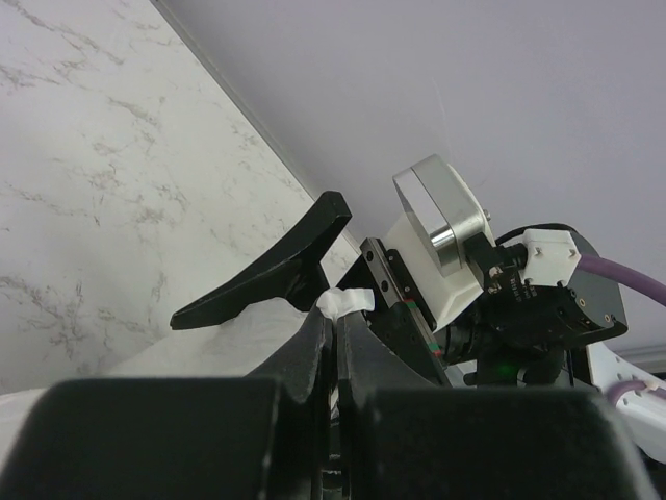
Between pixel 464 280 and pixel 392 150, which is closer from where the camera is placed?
pixel 464 280

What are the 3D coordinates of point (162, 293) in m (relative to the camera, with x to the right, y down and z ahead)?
(-0.222, 0.053, 0.513)

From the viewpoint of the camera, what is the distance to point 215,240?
23.05 inches

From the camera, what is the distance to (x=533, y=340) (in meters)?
0.232

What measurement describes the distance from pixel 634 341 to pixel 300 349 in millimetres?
799

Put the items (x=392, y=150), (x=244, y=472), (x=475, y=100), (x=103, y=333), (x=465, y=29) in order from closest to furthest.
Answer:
(x=244, y=472)
(x=103, y=333)
(x=465, y=29)
(x=475, y=100)
(x=392, y=150)

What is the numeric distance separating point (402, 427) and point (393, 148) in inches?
26.51

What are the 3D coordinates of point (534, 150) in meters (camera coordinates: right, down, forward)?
(0.277, -0.143, 0.575)

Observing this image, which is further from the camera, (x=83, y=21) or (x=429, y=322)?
(x=83, y=21)

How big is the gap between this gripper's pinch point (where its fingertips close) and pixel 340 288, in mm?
107

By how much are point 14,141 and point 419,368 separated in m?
0.522

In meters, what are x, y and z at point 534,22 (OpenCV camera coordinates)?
(0.238, -0.278, 0.490)

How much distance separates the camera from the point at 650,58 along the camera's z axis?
1.513 feet

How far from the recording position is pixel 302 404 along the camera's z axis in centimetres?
4.1

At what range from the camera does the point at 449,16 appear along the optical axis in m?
0.526

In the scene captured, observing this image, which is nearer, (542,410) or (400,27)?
(542,410)

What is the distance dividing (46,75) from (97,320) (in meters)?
0.317

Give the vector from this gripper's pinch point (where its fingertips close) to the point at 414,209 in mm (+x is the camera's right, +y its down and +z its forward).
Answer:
(34, -36, 24)

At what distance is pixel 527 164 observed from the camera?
23.28 inches

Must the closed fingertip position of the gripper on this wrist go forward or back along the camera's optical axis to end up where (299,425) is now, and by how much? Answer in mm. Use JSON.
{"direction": "back", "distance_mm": 102}

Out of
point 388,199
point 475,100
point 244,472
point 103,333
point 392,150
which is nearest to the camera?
point 244,472

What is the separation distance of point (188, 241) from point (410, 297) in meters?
0.425

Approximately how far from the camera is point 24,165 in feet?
1.505

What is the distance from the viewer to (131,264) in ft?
1.639

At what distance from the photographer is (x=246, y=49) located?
688 mm

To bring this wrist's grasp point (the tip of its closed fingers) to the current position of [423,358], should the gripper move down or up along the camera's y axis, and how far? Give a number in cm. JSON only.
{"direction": "down", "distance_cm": 3.1}

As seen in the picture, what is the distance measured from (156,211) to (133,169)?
0.064m
